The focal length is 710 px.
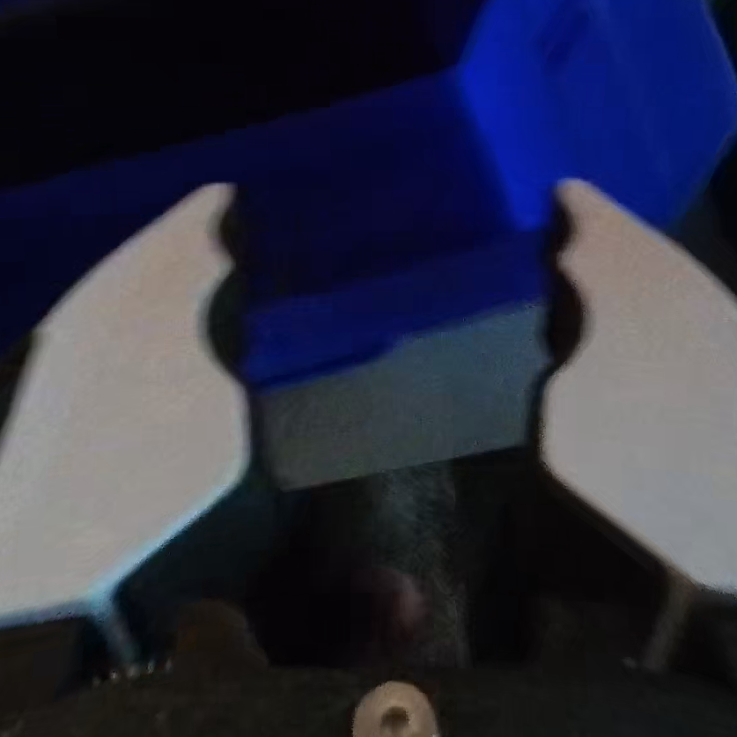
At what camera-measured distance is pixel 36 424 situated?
0.271 feet

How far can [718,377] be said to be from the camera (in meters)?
0.083

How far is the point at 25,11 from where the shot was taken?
0.135m

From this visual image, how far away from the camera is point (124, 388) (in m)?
0.086

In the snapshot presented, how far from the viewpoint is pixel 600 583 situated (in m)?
0.073

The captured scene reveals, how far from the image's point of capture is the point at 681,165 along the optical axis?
133 mm

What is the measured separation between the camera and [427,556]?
0.217 meters

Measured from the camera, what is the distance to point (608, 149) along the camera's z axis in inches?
6.11

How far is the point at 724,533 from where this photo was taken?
69mm
